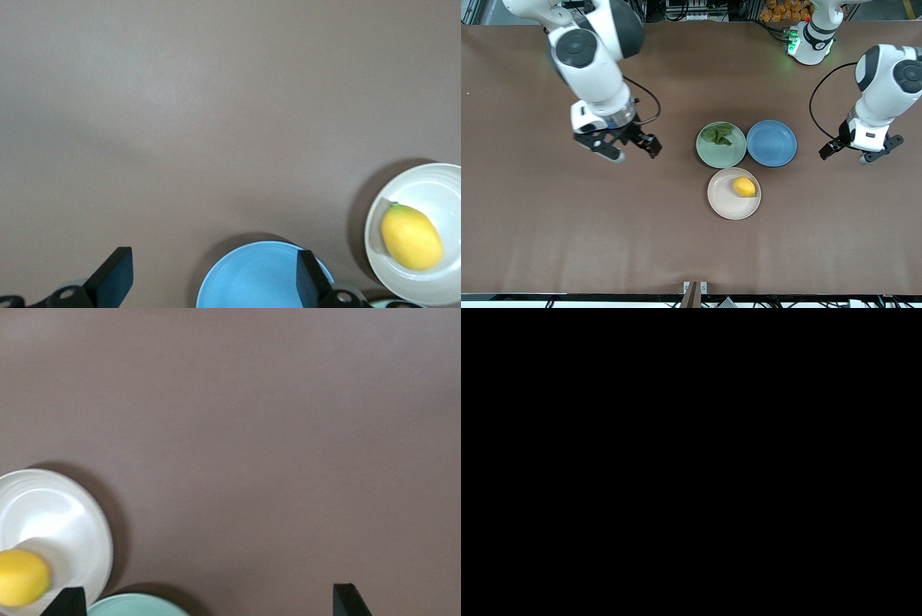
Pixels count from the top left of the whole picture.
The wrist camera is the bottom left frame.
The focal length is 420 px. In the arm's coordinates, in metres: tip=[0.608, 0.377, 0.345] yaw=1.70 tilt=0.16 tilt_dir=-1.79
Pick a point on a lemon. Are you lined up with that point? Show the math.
Lemon: pixel (15, 576)
Where the gripper would land: (271, 469)
Offset right in the image ≈ -0.290 m
Offset up in the image ≈ -0.114 m
Image right, in the arm's axes = (cos(yaw), sin(yaw)) = (cos(1.70), sin(1.70)) = (-0.129, 0.992)
Image up, in the arm's axes = (-sin(yaw), cos(yaw)) = (-0.992, -0.129)
Move = offset right * image right + offset up * image up = -0.290 * (-0.129, 0.992) + (-0.114) * (-0.992, -0.129) = (0.150, -0.273) m
Target = tip + move = (0.608, 0.377) + (0.150, -0.273) = (0.758, 0.104) m
Length of the move = sqrt(0.150^2 + (-0.273)^2) = 0.311 m
Lined up (within 0.02 m)? 0.311 >= 0.02, so no
